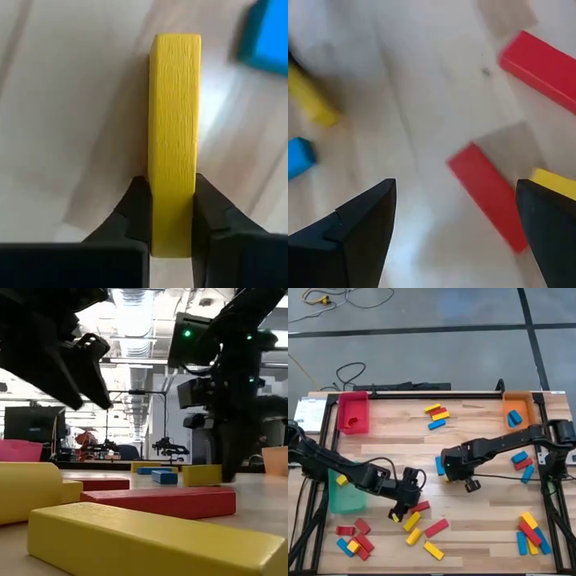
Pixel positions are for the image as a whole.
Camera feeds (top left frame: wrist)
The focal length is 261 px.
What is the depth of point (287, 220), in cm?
12.1
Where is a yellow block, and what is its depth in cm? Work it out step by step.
Location: (174, 137)
Opposite edges: (169, 256), (176, 33)
Size in the image = √((176 − 169)² + (256 − 33)²) = 223 px
Physical size ≈ 7.2 cm
Distance = focal length × physical size ÷ size in the image = 261 × 7.2 ÷ 223 = 8.4 cm
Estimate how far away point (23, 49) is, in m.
0.107
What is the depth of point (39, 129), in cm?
11.2
